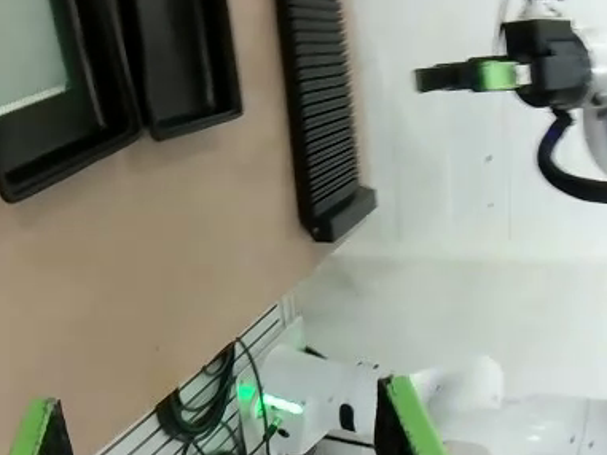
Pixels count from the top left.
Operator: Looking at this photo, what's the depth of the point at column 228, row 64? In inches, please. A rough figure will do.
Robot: 21
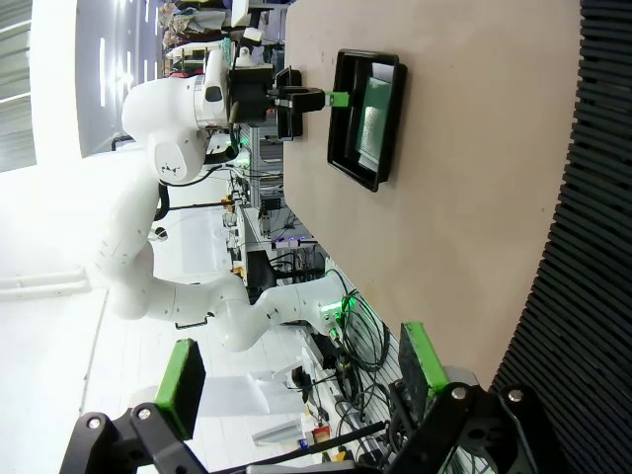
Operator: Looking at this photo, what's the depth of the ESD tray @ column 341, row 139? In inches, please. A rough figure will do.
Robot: 24
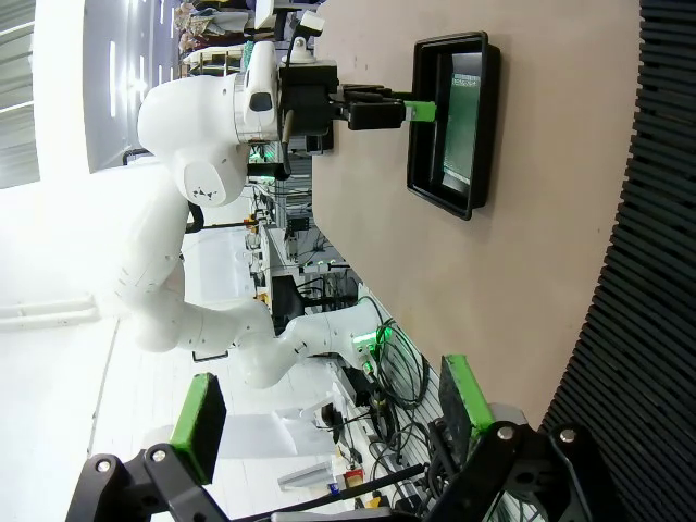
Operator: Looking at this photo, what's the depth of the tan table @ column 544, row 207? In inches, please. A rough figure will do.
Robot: 12
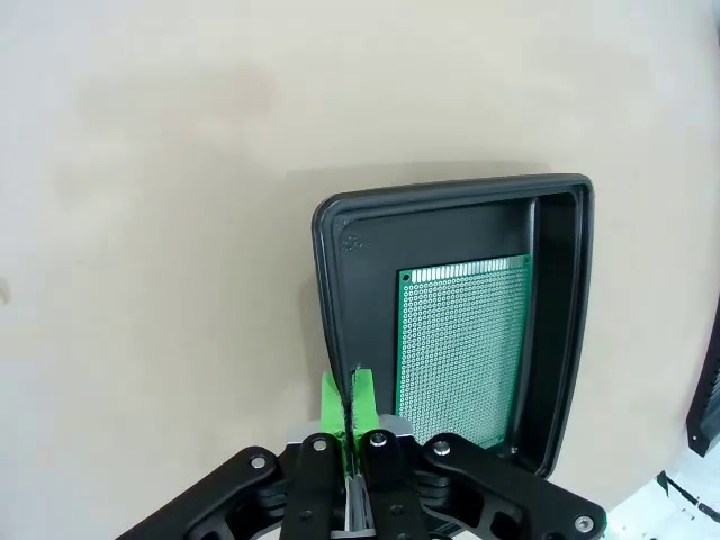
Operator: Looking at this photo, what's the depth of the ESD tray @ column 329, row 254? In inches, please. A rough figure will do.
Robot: 5
